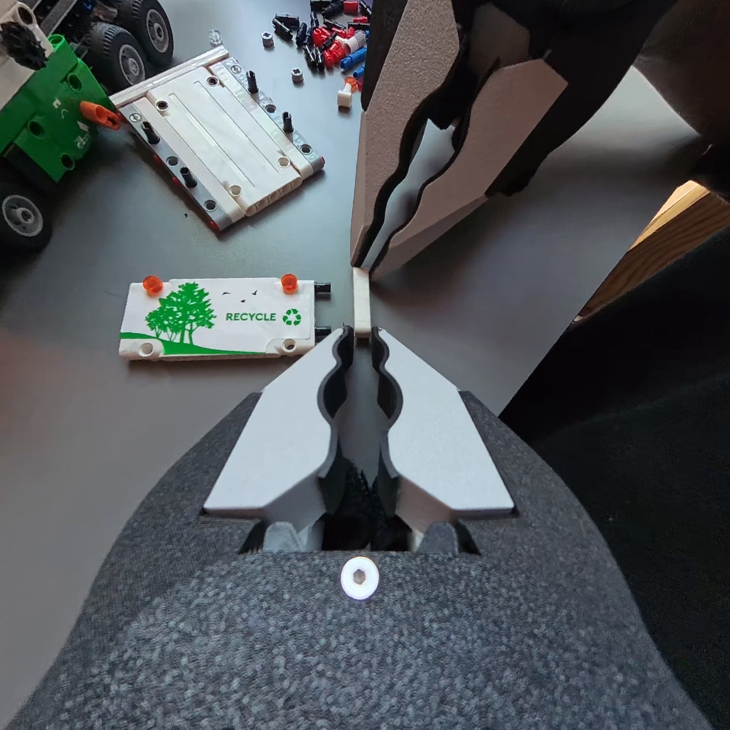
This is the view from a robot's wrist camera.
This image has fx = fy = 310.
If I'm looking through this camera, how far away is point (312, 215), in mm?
Around 175mm.
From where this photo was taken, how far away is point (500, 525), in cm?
The camera is 6.1cm from point (500, 525).
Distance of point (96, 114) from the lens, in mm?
It's about 155mm away.
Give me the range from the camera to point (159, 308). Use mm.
The depth is 146mm.
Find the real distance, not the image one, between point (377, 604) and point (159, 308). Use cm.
15.5cm or so.
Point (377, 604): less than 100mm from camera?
yes
